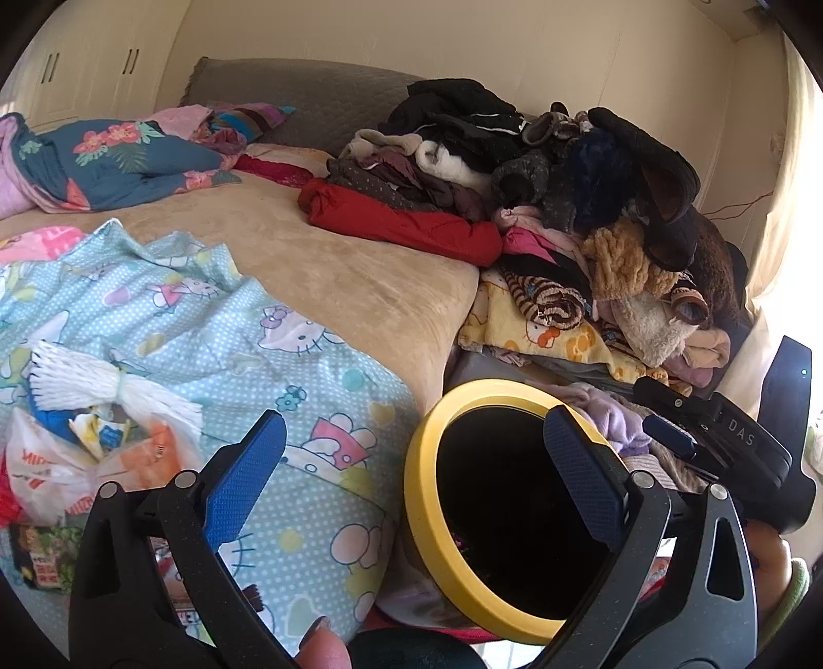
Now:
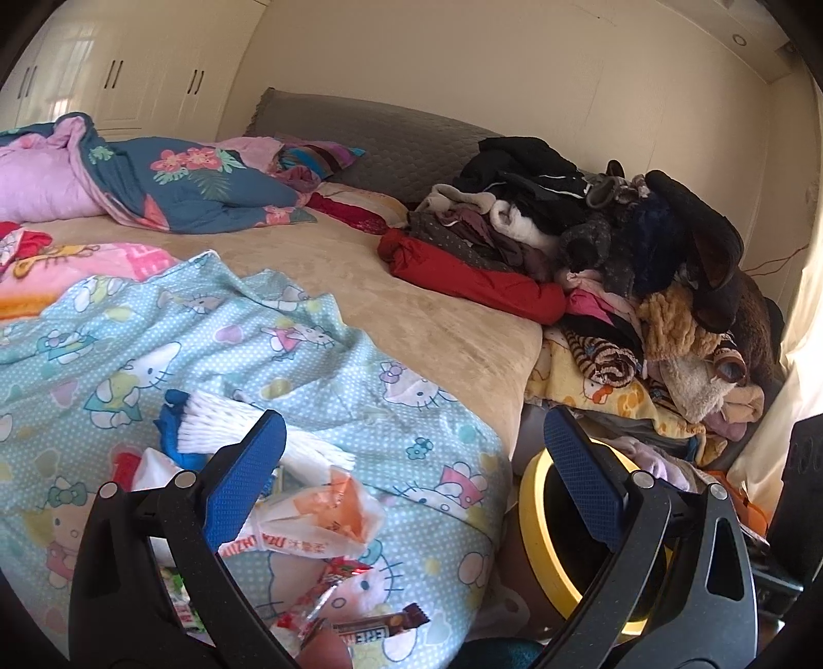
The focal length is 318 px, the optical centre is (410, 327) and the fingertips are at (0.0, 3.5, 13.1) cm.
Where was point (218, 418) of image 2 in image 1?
[57, 368]
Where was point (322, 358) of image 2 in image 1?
[203, 309]
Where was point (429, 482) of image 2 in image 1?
[296, 437]
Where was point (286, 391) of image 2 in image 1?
[159, 346]
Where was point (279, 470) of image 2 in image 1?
[125, 425]
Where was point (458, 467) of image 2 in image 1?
[337, 419]
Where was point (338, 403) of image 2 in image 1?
[207, 353]
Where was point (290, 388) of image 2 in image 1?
[164, 342]
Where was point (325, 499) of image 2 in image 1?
[148, 453]
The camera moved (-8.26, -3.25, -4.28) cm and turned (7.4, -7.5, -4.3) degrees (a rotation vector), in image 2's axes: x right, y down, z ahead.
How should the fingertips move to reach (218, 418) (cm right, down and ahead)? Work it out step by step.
In image 1: (57, 368)
Lens distortion: too large to triangulate
Depth ≈ 16.2 cm
Right of the camera ≈ -11.7 cm
Down from the camera ≈ 5.5 cm
From the fingertips = (right, down, depth) − fingertips = (-11.7, 5.5, 16.2) − (0.0, 3.5, 13.1) = (-11.7, 2.0, 3.1) cm
Would the fingertips close on that exact spot? no
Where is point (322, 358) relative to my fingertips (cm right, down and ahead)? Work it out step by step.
In image 1: (203, 309)
Lens distortion: too large to triangulate
Depth ≈ 36.8 cm
Right of the camera ≈ -10.6 cm
Down from the camera ≈ 3.7 cm
From the fingertips = (right, down, depth) − fingertips = (-10.6, 3.7, 36.8) − (0.0, 3.5, 13.1) = (-10.6, 0.2, 23.7) cm
Would the fingertips close on that exact spot? no
